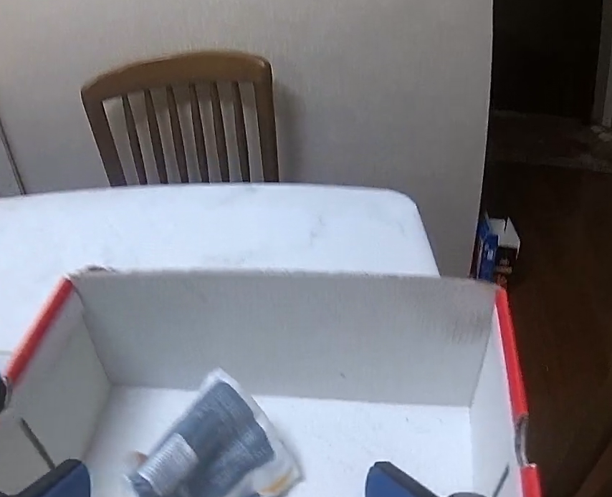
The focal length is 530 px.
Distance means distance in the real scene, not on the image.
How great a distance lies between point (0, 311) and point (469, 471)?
18.23 inches

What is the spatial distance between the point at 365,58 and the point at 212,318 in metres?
1.037

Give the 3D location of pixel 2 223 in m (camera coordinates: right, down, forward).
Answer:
(-0.405, -0.047, 0.640)

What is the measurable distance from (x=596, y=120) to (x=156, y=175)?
2538 mm

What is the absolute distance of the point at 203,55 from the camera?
3.803 feet

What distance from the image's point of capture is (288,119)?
1.323m

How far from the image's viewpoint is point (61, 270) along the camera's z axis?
53.5 centimetres

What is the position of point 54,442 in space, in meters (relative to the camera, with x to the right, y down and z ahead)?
(-0.161, 0.121, 0.298)

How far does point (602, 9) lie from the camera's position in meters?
2.421

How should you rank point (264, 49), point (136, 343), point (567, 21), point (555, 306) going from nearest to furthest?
1. point (136, 343)
2. point (264, 49)
3. point (555, 306)
4. point (567, 21)

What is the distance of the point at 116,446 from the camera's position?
343mm

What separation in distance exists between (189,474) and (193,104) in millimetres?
1113

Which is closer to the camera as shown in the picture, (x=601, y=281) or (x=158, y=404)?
(x=158, y=404)

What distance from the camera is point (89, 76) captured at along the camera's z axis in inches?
49.36

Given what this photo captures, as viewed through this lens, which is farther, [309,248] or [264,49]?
[264,49]

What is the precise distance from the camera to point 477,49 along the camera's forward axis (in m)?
1.192

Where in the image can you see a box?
[362,461]

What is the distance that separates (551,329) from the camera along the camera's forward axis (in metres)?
1.491
